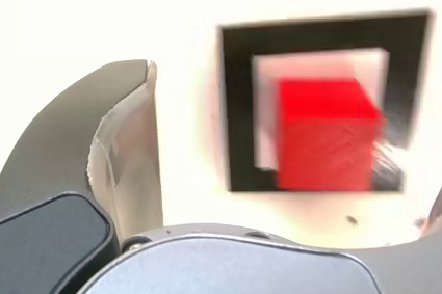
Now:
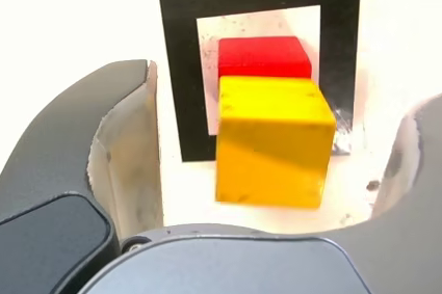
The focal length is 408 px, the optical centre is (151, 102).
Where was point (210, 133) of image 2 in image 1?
[259, 165]
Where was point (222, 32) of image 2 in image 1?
[280, 72]
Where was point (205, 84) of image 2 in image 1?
[259, 120]
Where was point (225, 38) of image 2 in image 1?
[283, 78]
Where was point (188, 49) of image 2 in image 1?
[244, 86]
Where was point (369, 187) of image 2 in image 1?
[417, 224]
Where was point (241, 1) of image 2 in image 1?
[304, 42]
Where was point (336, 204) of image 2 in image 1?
[381, 237]
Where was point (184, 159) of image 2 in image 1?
[233, 189]
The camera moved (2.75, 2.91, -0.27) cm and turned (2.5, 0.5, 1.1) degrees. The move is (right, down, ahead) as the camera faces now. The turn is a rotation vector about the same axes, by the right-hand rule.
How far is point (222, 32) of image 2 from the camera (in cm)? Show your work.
Same point in image 1: (280, 72)
Lens distortion: small
With the camera's turn undone = (280, 72) rotated by (-2.5, -0.5, -1.1) degrees = (275, 87)
Shift in y = 87 - 32 = 55 px
Pixels from centre = 87 - 102 = -15 px
Depth = (focal length * move down - pixels from centre * move ahead) / shift = (408 * 2.91 - (-15) * (-0.27)) / 55 = (1187.28 - 4.05) / 55 = 1183.23 / 55 = 21.5 cm
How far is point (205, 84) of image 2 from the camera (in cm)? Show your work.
Same point in image 1: (259, 120)
Lens distortion: small
With the camera's turn undone = (259, 120) rotated by (-2.5, -0.5, -1.1) degrees = (256, 136)
Shift in y = 136 - 84 = 52 px
Pixels from centre = 136 - 102 = 34 px
Depth = (focal length * move down - pixels from centre * move ahead) / shift = (408 * 2.91 - 34 * (-0.27)) / 52 = (1187.28 - (-9.18)) / 52 = 1196.46 / 52 = 23.0 cm
